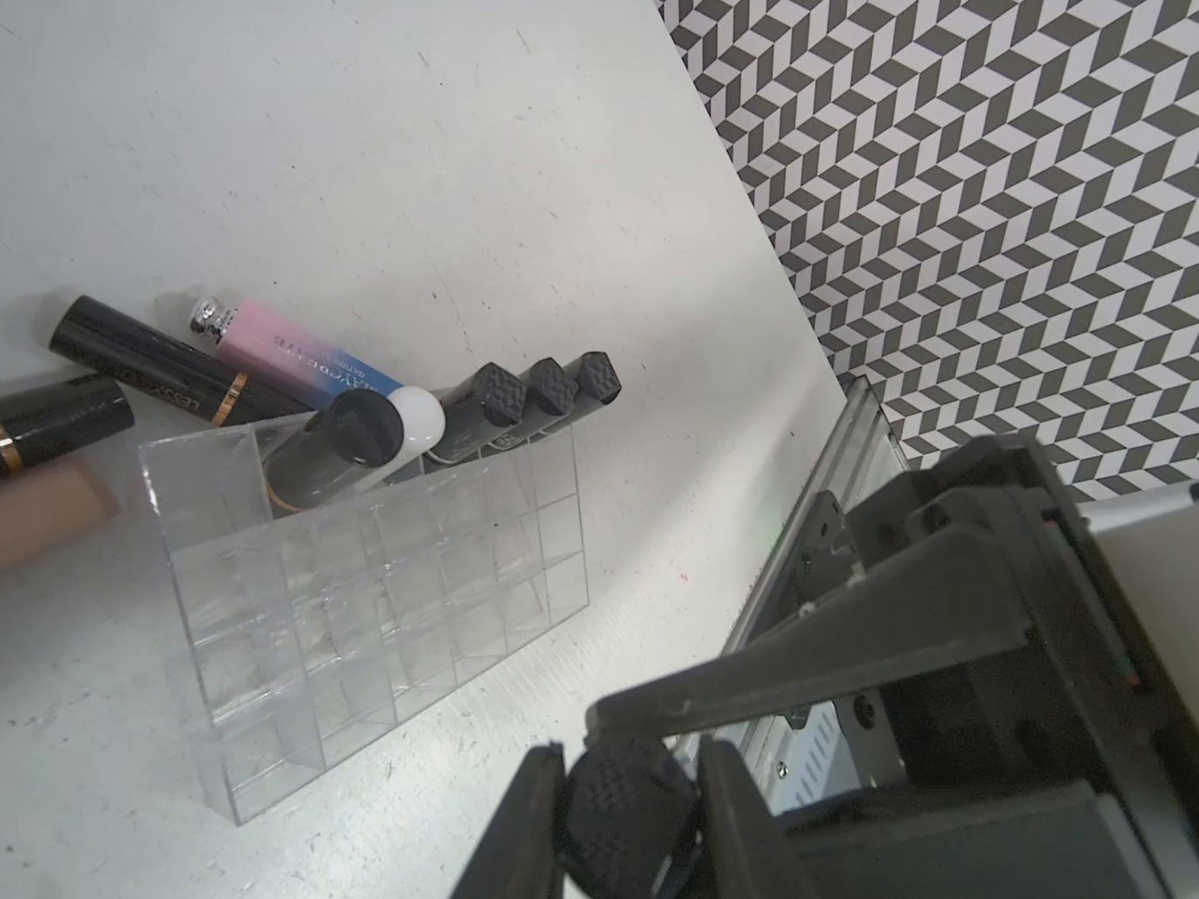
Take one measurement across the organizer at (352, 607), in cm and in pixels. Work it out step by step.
Physical span ~ 18.4 cm
Edge pixels: (184, 634), (584, 568)
Span in pixels = sqrt((584 - 184)**2 + (634 - 568)**2) = 405 px
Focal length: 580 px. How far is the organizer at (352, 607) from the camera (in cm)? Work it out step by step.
Depth = focal length * physical span / span in pixels = 580 * 18.4 / 405 = 26.4 cm
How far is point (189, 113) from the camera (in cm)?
24.7
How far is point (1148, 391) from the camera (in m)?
0.544
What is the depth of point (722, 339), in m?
0.507
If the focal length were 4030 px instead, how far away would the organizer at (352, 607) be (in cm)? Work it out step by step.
Depth = focal length * physical span / span in pixels = 4030 * 18.4 / 405 = 183.1 cm
